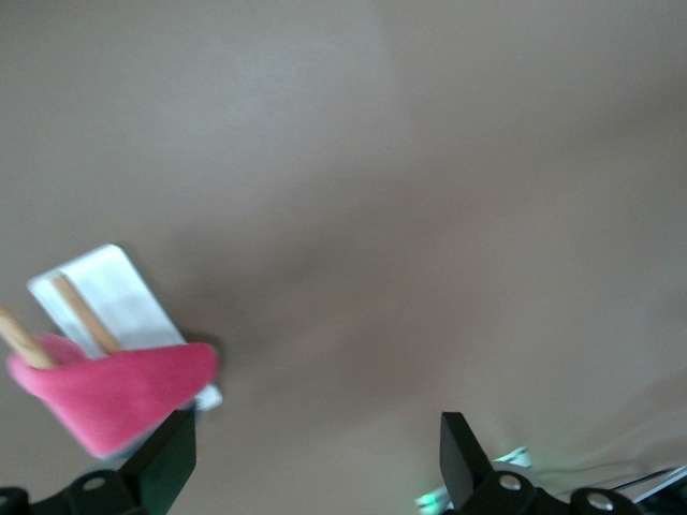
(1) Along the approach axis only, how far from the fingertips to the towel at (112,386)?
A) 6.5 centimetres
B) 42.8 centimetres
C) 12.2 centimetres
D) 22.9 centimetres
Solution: D
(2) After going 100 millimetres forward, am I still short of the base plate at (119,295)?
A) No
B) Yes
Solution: B
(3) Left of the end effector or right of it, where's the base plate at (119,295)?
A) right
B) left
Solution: B
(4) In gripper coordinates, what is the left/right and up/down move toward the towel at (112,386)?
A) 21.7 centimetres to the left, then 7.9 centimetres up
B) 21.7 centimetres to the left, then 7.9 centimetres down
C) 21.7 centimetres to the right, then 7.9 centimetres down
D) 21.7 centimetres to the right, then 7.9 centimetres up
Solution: B
